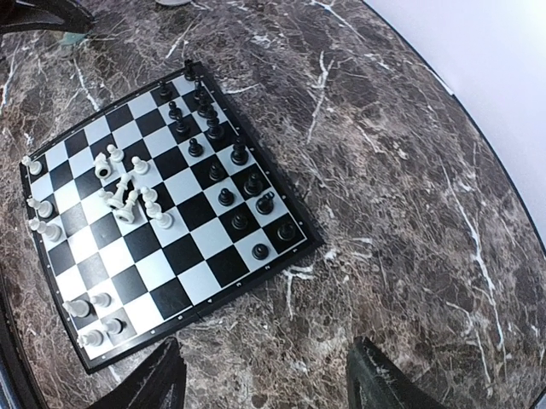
<question>How far from the camera would you say pixel (431, 14) is?</question>
<answer>The depth is 365 mm.</answer>
<question>Could you estimate how far pixel (286, 172) is from the camera?</question>
<answer>I'd say 325 mm.</answer>
<question>In this picture, how far from the camera is pixel (52, 164)?</question>
<answer>Depth: 293 mm.</answer>
<question>For this image, determine the depth of pixel (419, 353).</question>
<answer>Pixel (419, 353) sits about 269 mm away.</answer>
<question>How distant is pixel (236, 181) from pixel (235, 292)?</question>
<answer>Somewhere around 112 mm.</answer>
<question>Give me the range from the camera to pixel (236, 181).</question>
<answer>300 mm, roughly.</answer>
